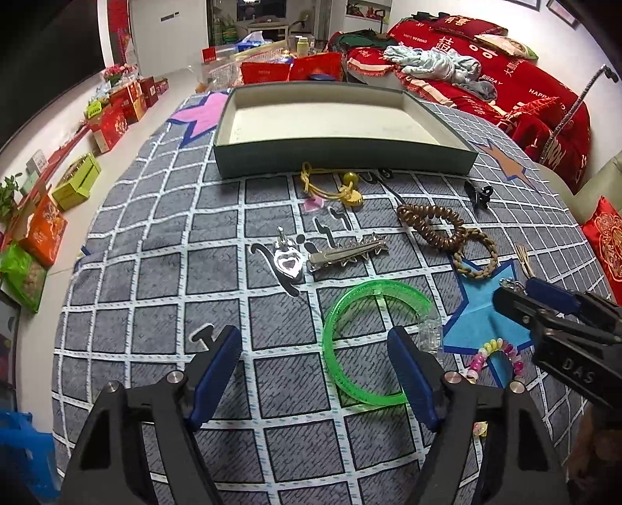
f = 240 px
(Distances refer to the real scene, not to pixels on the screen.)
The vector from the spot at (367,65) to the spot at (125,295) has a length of 226.5 cm.
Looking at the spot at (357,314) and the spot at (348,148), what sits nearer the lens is the spot at (357,314).
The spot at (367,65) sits 147.4 cm from the camera.
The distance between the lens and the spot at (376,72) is 138.1 cm.
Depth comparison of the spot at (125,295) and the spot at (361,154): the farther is the spot at (361,154).
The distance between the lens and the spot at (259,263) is 15.7 cm.
